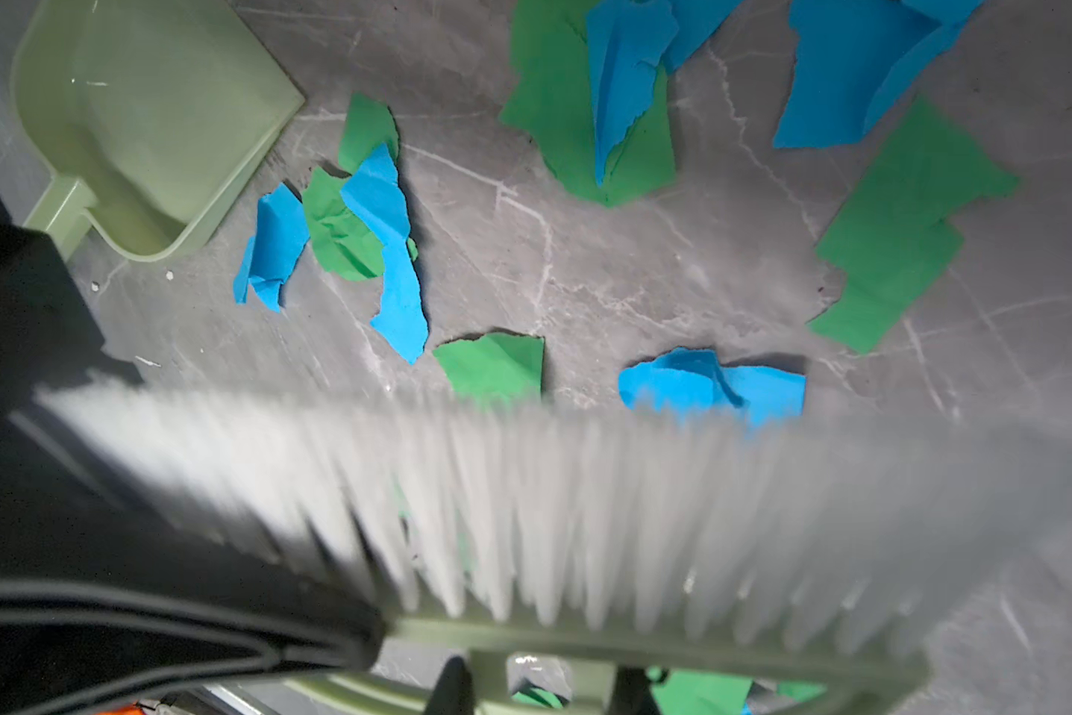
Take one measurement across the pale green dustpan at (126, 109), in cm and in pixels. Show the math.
Actual size ~ 12.6 cm
Endpoints: (23, 38), (242, 189)
Size in the image = sqrt((242 - 23)**2 + (189 - 38)**2) = 266 px
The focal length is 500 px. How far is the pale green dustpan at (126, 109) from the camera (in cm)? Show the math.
Depth = focal length * actual size / size in the image = 500 * 12.6 / 266 = 23.7 cm
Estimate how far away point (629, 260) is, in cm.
20.2
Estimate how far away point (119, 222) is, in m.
0.25
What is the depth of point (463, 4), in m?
0.20
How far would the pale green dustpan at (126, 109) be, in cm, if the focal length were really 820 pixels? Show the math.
Depth = focal length * actual size / size in the image = 820 * 12.6 / 266 = 38.8 cm
